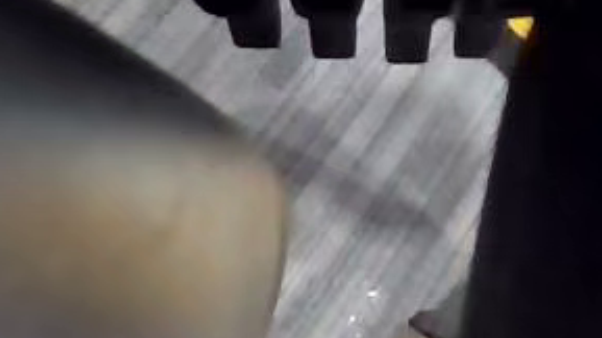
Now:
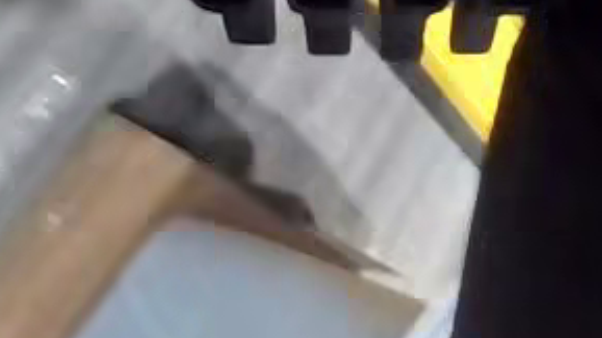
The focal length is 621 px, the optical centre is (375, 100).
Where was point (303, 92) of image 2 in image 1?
hidden
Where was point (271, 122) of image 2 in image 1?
hidden
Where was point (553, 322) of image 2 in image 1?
on the gripper
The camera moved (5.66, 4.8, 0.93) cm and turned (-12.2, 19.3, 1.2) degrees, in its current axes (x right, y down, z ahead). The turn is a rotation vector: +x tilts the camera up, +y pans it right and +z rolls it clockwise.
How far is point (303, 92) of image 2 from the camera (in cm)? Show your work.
In image 1: hidden, so can't triangulate
Depth ≈ 94.4 cm
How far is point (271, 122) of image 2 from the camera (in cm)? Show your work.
In image 1: hidden, so can't triangulate
Depth ≈ 91.3 cm
